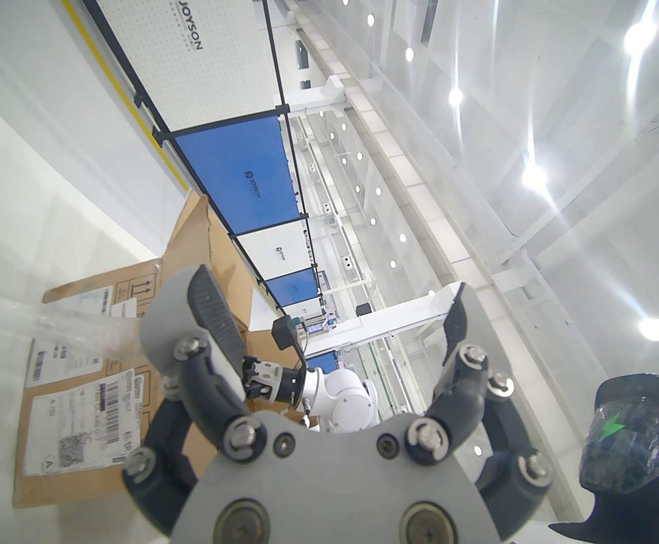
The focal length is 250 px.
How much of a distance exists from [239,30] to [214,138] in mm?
881

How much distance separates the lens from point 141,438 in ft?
0.679

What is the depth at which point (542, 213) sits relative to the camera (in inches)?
151.76

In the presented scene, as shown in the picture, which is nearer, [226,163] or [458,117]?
[226,163]

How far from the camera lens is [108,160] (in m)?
1.392

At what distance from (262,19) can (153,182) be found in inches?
58.77

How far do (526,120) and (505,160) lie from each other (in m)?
0.673

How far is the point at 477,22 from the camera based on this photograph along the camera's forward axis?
3769mm

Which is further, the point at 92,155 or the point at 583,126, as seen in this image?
the point at 583,126

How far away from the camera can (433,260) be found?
5763 millimetres

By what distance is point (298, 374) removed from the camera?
0.411 m

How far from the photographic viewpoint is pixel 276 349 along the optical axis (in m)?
0.566

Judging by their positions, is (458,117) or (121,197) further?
(458,117)

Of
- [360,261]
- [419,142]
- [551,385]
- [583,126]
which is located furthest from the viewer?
[360,261]

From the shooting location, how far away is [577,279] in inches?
139.75

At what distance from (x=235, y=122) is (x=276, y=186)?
80.0 cm

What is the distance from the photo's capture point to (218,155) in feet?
7.788

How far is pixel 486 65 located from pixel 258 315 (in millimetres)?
5690

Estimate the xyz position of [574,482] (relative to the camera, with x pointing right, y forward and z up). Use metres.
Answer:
(4.125, 3.702, -3.660)

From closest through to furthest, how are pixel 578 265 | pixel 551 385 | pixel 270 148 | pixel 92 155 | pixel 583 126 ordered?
pixel 92 155, pixel 270 148, pixel 583 126, pixel 578 265, pixel 551 385

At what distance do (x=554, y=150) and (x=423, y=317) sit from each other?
388.7 cm

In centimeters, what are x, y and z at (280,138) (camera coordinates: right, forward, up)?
(-54.9, 237.9, 131.2)

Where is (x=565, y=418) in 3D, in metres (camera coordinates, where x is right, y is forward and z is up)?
(4.061, 4.030, -2.613)
